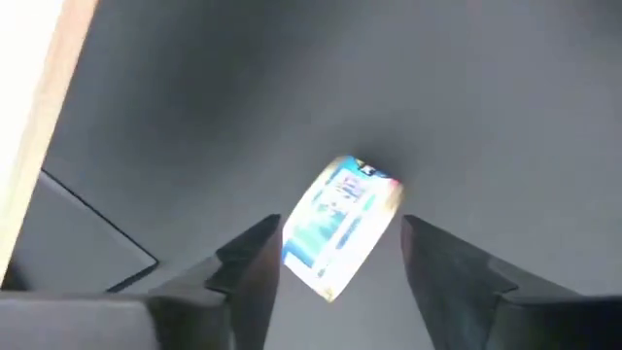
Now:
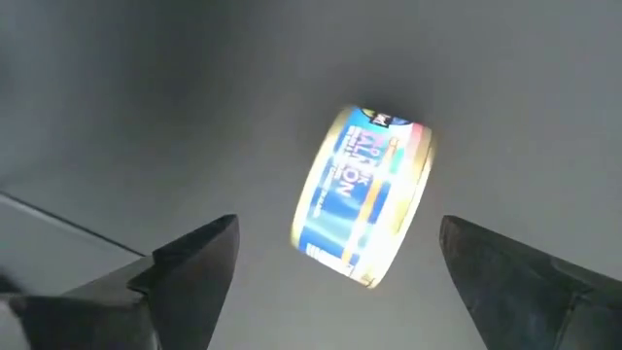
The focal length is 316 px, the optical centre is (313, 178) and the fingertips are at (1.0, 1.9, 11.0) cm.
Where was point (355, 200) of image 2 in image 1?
[333, 224]
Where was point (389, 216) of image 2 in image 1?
[354, 243]
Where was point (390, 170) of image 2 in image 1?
[363, 207]
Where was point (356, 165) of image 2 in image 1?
[339, 198]
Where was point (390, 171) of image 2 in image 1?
[363, 208]
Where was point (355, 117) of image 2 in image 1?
[348, 162]
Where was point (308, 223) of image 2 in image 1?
[294, 235]
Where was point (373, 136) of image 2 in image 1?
[358, 180]
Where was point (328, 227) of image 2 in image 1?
[308, 241]
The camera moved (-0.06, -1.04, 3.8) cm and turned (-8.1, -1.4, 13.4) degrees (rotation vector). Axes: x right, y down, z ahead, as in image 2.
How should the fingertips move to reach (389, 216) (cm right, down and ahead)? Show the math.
Match in image 1: (354, 243)
Lens distortion: small
Corrected for the turn = (354, 243) rotated by (8.1, 1.4, -13.4) degrees = (370, 186)
Shift in y = 186 - 216 = -30 px
Pixels from centre = 186 - 178 = 8 px
Depth = (focal length * move down - pixels from centre * move ahead) / shift = (316 * (-1.04) - 8 * 3.8) / (-30) = (-328.64 - 30.4) / (-30) = -359.04 / (-30) = 12.0 cm
Right of the camera = (x - centre x) * depth / focal length = (389 - 313) * 12.0 / 316 = 2.9 cm
Down from the camera = (y - centre y) * depth / focal length = (216 - 178) * 12.0 / 316 = 1.4 cm
Offset = (right, down, depth) - fingertips = (2.9, 1.4, 12.0) - (1.0, 1.9, 11.0) = (1.9, -0.5, 1.0) cm
Between the fingers? maybe
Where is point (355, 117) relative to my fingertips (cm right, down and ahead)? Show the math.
Match in image 1: (348, 162)
Lens distortion: small
Corrected for the turn = (348, 162) rotated by (8.1, 1.4, -13.4) degrees = (346, 108)
Shift in x = 346 - 355 = -9 px, too small to triangulate
Estimated depth: about 13.7 cm
Right of the camera = (x - centre x) * depth / focal length = (355 - 313) * 13.7 / 316 = 1.8 cm
Down from the camera = (y - centre y) * depth / focal length = (117 - 178) * 13.7 / 316 = -2.6 cm
Offset = (right, down, depth) - fingertips = (1.8, -2.6, 13.7) - (1.0, 1.9, 11.0) = (0.8, -4.5, 2.7) cm
Between the fingers? no
